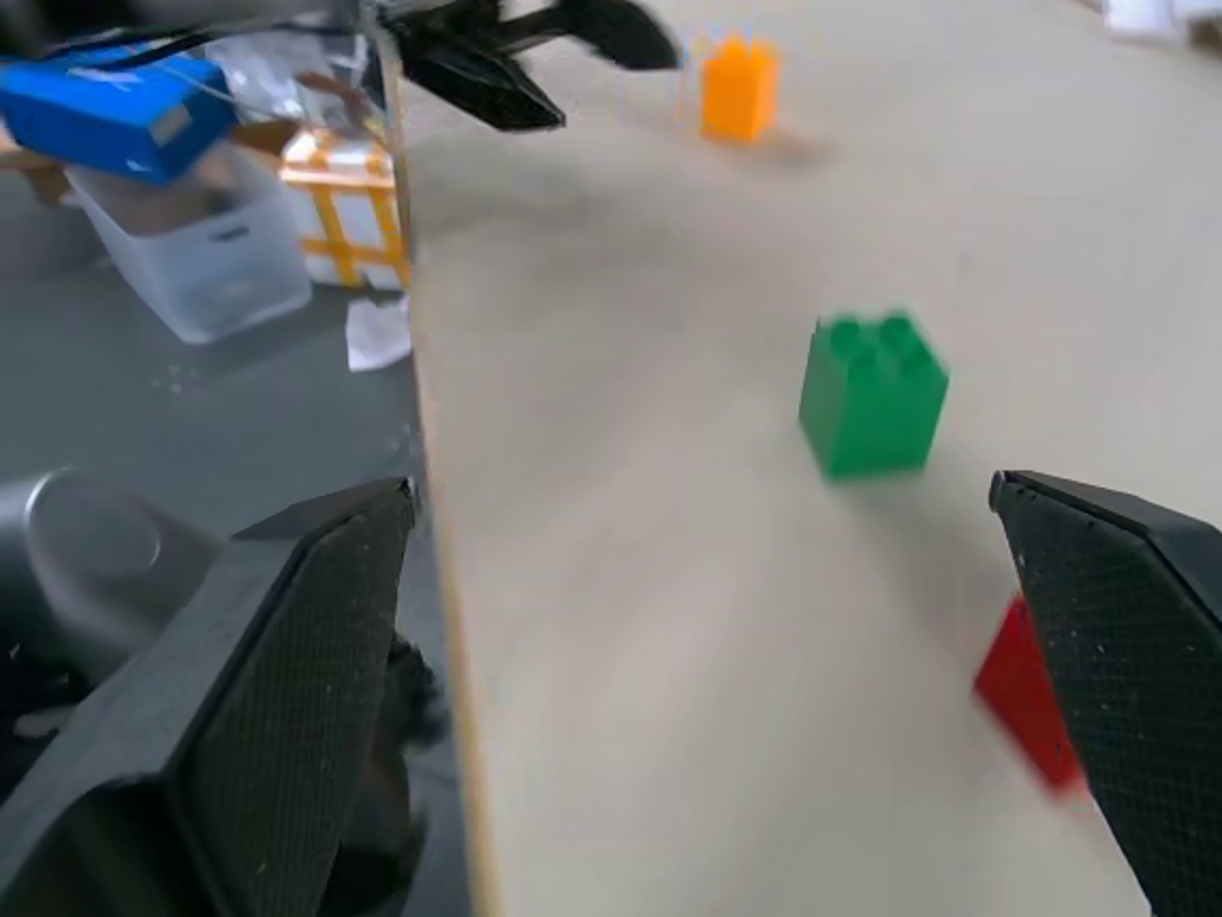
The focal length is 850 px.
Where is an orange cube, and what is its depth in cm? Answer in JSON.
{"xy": [742, 71], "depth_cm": 41.4}
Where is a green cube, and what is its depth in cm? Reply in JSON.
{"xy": [876, 383], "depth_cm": 23.3}
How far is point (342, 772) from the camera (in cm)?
7.8
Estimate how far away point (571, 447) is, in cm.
26.3
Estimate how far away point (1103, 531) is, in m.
0.08
